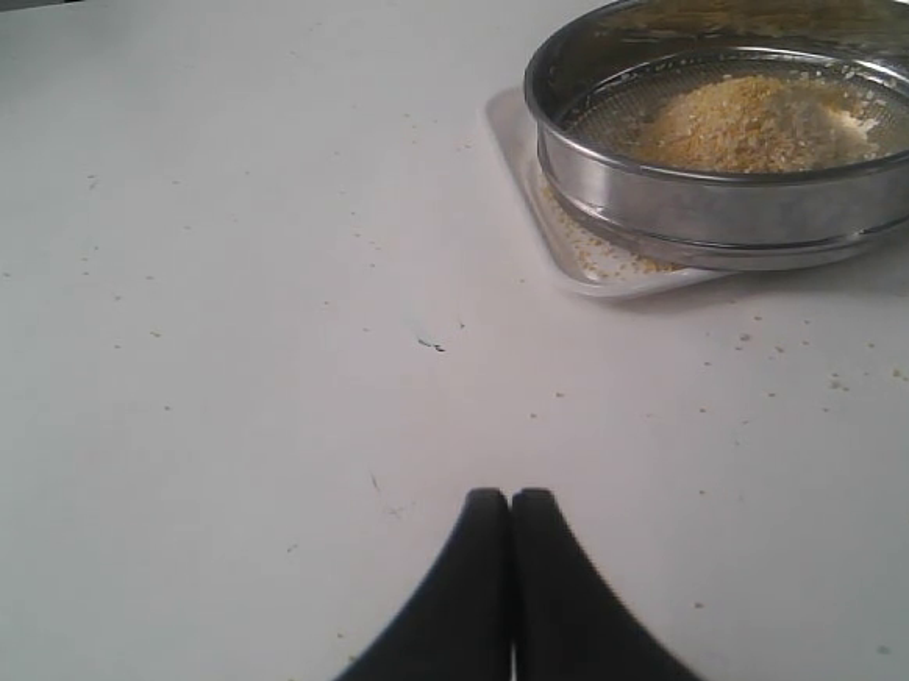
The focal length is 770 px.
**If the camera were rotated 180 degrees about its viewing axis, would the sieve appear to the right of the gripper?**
No.

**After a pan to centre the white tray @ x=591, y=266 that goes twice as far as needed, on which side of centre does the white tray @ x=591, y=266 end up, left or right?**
Left.

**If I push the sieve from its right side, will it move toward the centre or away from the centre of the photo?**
Toward the centre.

